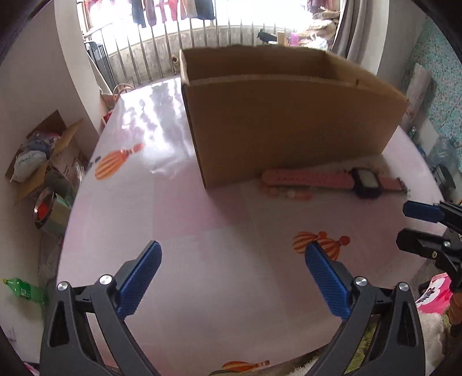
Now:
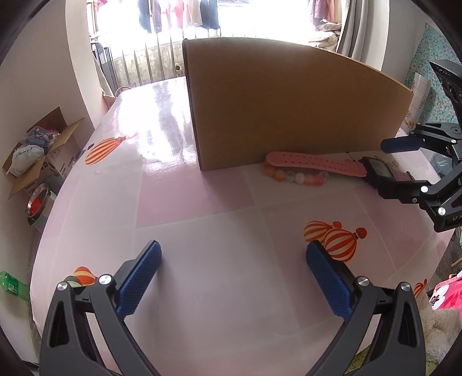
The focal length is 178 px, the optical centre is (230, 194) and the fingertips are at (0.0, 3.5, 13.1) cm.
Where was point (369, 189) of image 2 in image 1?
[356, 200]
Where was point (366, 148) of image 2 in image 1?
[358, 155]
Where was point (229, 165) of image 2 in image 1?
[230, 182]
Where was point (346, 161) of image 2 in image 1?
[336, 174]
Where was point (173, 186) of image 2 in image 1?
[180, 202]
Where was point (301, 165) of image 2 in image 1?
[293, 182]
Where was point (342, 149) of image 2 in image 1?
[334, 159]
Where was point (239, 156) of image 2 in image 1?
[237, 175]
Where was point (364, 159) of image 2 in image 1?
[353, 171]
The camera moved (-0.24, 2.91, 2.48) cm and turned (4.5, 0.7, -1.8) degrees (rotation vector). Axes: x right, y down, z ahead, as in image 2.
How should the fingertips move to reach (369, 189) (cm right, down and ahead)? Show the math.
Same point in image 1: (356, 200)
Lens distortion: too large to triangulate
Depth ≈ 14.8 cm
Right of the camera ≈ 15.0 cm
Down from the camera ≈ -0.5 cm
From the fingertips = (right, down, depth) − fingertips = (15.0, -0.5, 14.8) − (0.0, 3.5, 13.1) = (15.0, -4.0, 1.7) cm
If I closed now, would that point be between the fingertips? no
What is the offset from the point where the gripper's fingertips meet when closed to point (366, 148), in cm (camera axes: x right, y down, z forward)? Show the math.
Same point in image 1: (358, 155)
Lens distortion: too large to triangulate
Depth ≈ 18.7 cm
Right of the camera ≈ 18.8 cm
Down from the camera ≈ -6.4 cm
From the fingertips = (right, down, depth) − fingertips = (18.8, -6.4, 18.7) − (0.0, 3.5, 13.1) = (18.8, -9.9, 5.6) cm
If I closed now, would that point be between the fingertips? no
